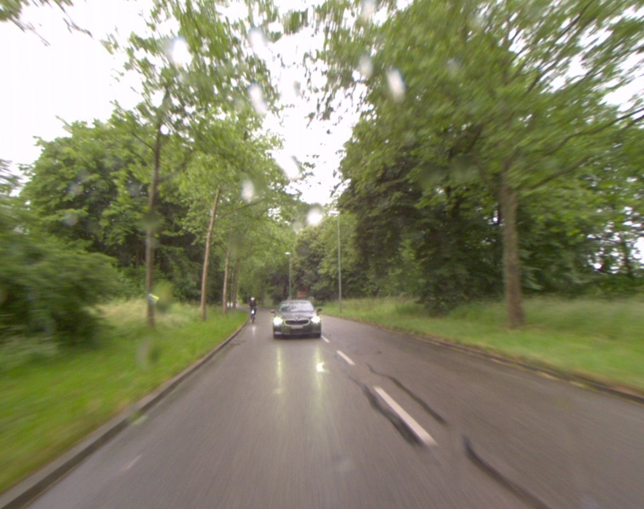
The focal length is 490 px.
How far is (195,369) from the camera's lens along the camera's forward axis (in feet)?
36.5

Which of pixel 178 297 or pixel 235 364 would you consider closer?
pixel 235 364

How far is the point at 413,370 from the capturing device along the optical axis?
10.7 m

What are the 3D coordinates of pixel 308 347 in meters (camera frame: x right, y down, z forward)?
(-0.51, 3.15, 16.13)

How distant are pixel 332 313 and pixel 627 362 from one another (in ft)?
110

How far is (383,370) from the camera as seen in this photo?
422 inches

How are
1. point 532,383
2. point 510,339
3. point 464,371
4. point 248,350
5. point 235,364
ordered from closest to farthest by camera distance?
1. point 532,383
2. point 464,371
3. point 235,364
4. point 510,339
5. point 248,350

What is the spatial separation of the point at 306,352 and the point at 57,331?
7.00m

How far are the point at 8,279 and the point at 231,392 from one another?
5668mm

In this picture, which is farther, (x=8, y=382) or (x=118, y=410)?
(x=8, y=382)

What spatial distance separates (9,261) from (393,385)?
877 centimetres

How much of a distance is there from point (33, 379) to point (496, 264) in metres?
21.9

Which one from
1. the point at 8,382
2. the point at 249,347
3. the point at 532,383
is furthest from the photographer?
the point at 249,347

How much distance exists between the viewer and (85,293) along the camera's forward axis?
11.9 metres

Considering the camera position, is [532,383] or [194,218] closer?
[532,383]

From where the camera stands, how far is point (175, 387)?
8914 mm

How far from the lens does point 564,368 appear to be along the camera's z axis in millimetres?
9369

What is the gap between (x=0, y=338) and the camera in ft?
34.8

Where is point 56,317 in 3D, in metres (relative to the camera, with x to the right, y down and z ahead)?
(-6.24, 1.48, 11.03)

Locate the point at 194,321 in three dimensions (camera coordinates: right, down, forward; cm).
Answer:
(-696, 368, 2577)

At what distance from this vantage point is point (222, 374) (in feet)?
35.7

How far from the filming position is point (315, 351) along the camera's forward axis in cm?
1460

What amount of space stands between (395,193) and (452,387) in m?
17.5
